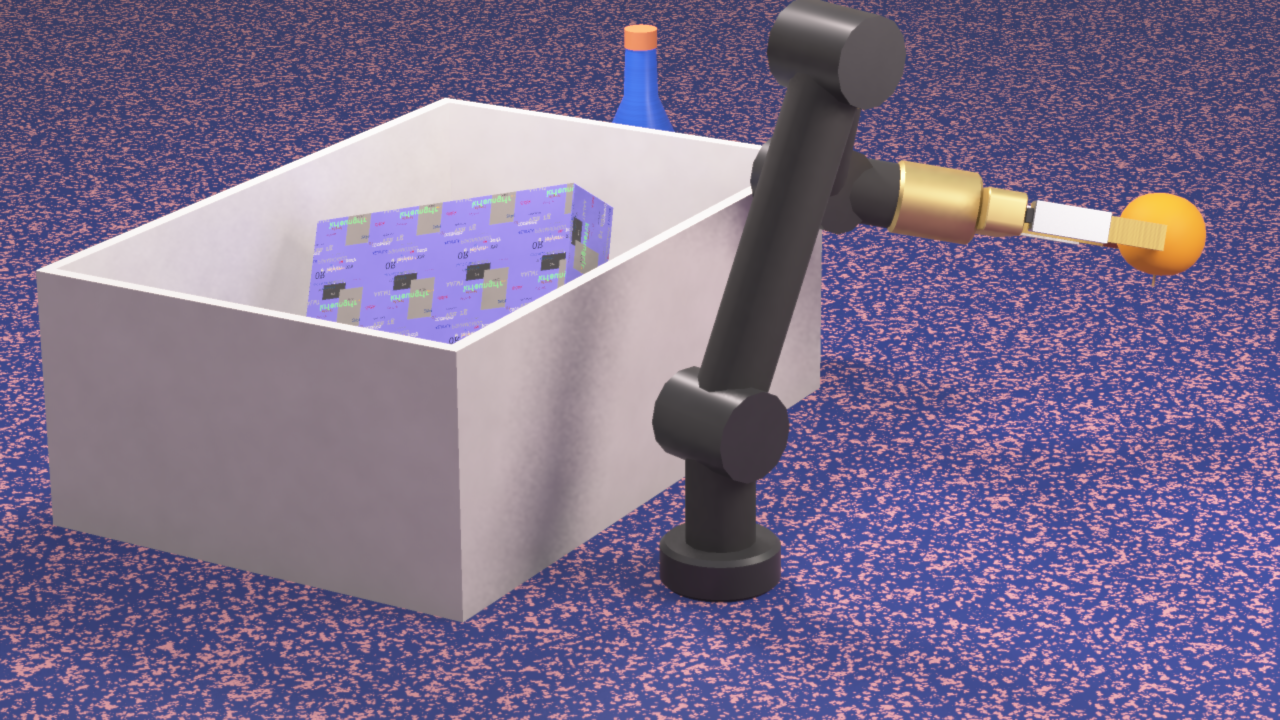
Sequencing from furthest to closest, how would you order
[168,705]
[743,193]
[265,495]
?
[743,193] > [265,495] > [168,705]

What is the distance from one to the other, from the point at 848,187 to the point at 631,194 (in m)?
0.315

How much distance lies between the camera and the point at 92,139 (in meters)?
3.868

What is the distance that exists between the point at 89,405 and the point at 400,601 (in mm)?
316

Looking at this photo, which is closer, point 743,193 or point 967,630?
point 967,630

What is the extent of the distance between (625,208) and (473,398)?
23.67 inches

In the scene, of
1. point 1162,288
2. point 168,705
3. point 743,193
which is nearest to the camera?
point 168,705

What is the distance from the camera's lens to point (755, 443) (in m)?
2.590

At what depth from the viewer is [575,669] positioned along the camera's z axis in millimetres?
2505

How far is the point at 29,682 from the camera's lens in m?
2.488

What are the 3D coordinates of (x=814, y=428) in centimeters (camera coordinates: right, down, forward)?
(15.4, 6.0, 297.7)

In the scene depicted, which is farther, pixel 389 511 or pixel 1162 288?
pixel 1162 288

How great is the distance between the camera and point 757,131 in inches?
152.96

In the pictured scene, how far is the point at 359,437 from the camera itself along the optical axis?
2584 millimetres

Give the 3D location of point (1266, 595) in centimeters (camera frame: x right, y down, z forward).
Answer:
(48.7, 18.3, 262.7)

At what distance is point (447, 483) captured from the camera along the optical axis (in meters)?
2.554

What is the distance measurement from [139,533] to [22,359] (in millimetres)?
484

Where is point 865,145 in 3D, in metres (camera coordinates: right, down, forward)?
(0.256, -0.243, 3.828)

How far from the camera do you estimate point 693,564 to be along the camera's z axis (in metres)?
2.610

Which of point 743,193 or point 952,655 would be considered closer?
point 952,655

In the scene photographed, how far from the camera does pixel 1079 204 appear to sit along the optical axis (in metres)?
3.608

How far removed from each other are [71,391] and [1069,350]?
971 millimetres

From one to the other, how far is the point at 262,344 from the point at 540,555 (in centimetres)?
27.9
